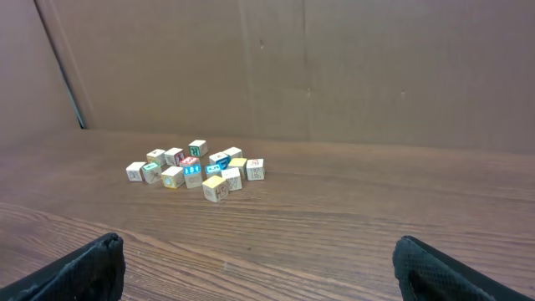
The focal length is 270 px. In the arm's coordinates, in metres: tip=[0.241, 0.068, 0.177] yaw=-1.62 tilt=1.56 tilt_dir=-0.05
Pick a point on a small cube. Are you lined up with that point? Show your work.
Small cube: at (214, 185)
Spot straight below the gripper: below the picture
Gap right in the picture ≈ -0.103 m
Gap up in the picture ≈ 0.312 m
Picture right, in the arm's axes = (cos(yaw), sin(yaw)) = (cos(-1.62), sin(-1.62)) = (-0.049, -0.999)
Picture up, in the arm's axes = (-sin(yaw), cos(yaw)) = (0.999, -0.049)
Move = gap right × picture right + gap up × picture up = -0.103 × (-0.049, -0.999) + 0.312 × (0.999, -0.049) = (0.317, 0.088) m
Target = tip + move = (0.241, 0.068) + (0.317, 0.088) = (0.558, 0.156) m
Distance to move = √(0.317² + 0.088²) = 0.329 m
Lined up (within 0.02 m)? 0.329 ≥ 0.02, so no
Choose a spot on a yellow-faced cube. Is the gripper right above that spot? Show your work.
Yellow-faced cube: at (173, 175)
Spot straight below the gripper: below the picture
Gap right in the picture ≈ -0.190 m
Gap up in the picture ≈ 0.362 m
Picture right, in the arm's axes = (cos(yaw), sin(yaw)) = (cos(-1.62), sin(-1.62)) = (-0.049, -0.999)
Picture up, in the arm's axes = (-sin(yaw), cos(yaw)) = (0.999, -0.049)
Move = gap right × picture right + gap up × picture up = -0.190 × (-0.049, -0.999) + 0.362 × (0.999, -0.049) = (0.371, 0.172) m
Target = tip + move = (0.241, 0.068) + (0.371, 0.172) = (0.612, 0.240) m
Distance to move = √(0.371² + 0.172²) = 0.409 m
Lined up (within 0.02 m)? 0.409 ≥ 0.02, so no
